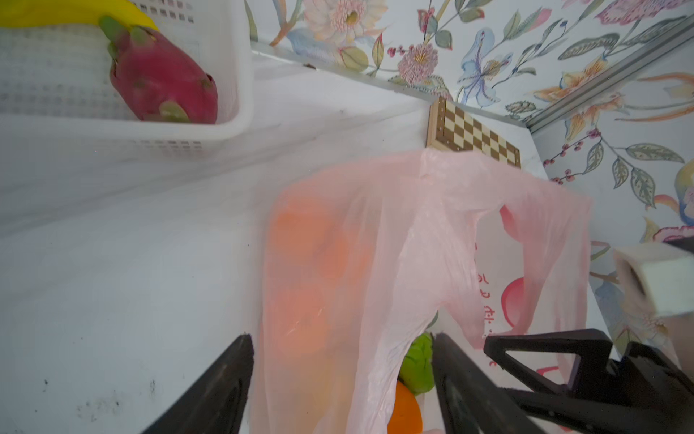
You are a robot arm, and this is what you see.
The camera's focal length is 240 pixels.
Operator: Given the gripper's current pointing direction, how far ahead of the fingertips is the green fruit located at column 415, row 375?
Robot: 0.093 meters.
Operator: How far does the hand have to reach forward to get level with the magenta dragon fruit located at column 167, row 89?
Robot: 0.186 meters.
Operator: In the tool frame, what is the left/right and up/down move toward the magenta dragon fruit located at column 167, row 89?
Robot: 0.163 meters to the left, then 0.081 meters up.
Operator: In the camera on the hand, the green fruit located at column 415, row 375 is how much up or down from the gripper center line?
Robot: 0.172 meters down.
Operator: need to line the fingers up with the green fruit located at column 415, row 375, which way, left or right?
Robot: Right.
